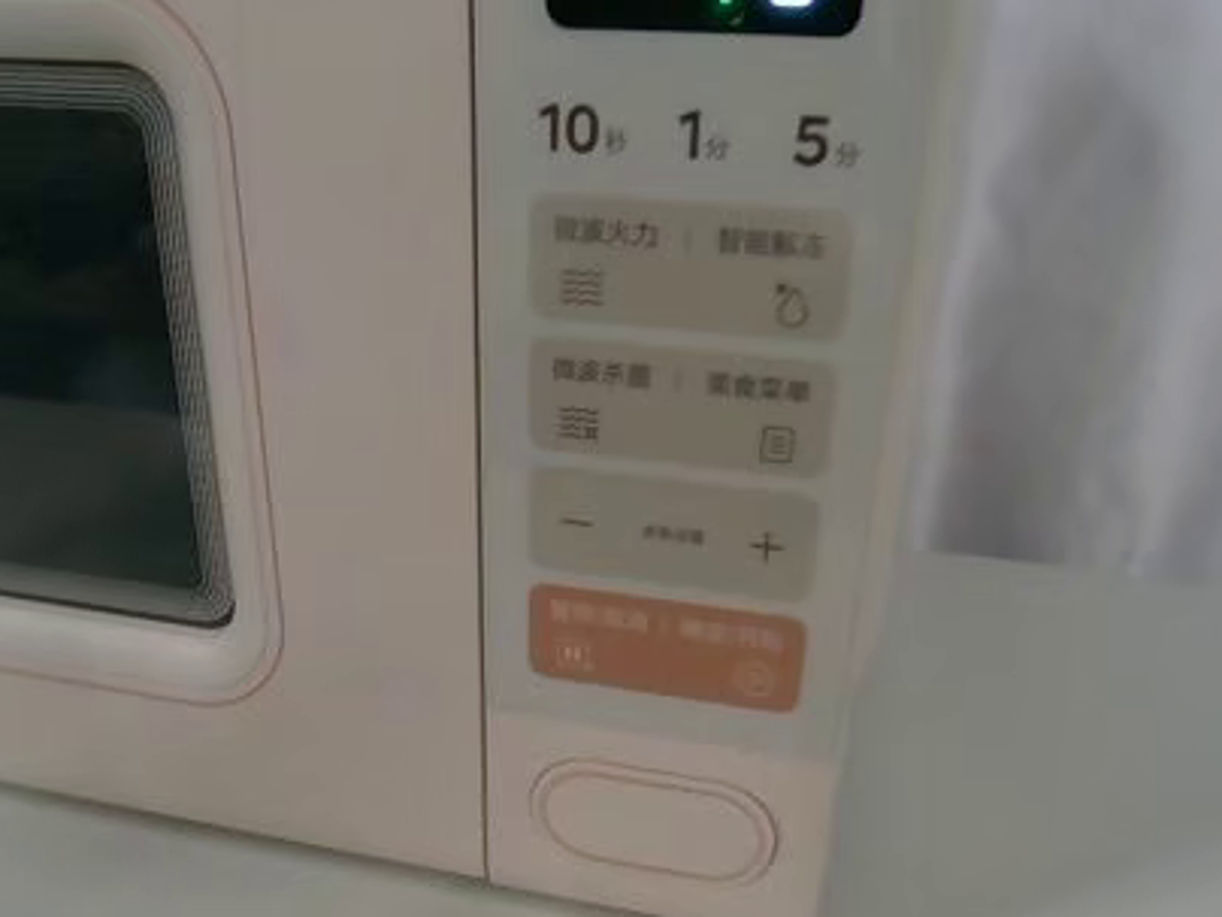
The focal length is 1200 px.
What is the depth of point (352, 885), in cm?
31.3
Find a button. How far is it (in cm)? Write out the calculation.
Position in the image: (612, 812)
Opposite edges: (532, 801), (777, 843)
Apparent size = sqrt((777 - 532)**2 + (843 - 801)**2) = 249 px
Real size ~ 5.7 cm
Distance = focal length * real size / apparent size = 1200 * 5.7 / 249 = 27.5 cm
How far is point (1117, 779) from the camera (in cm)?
36.3
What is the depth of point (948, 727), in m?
0.39
